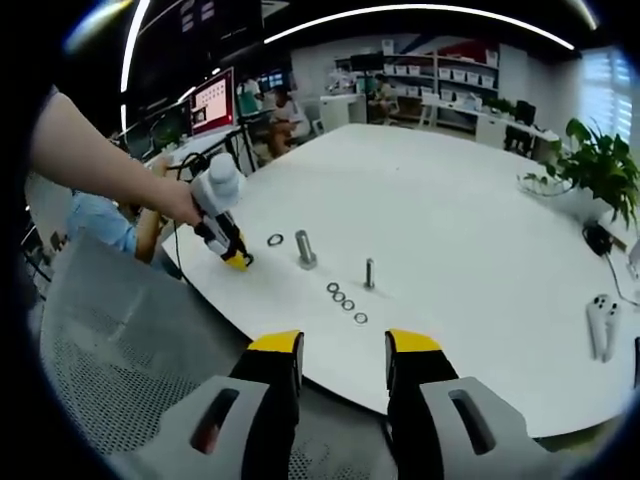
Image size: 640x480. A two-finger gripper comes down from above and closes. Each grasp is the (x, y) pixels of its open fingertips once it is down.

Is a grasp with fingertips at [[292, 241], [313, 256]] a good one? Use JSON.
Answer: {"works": true}

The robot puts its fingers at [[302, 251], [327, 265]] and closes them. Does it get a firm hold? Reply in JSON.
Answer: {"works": false, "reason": "finger_hits_object"}

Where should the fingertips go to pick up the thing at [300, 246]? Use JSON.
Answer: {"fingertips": [[291, 243], [320, 248]]}

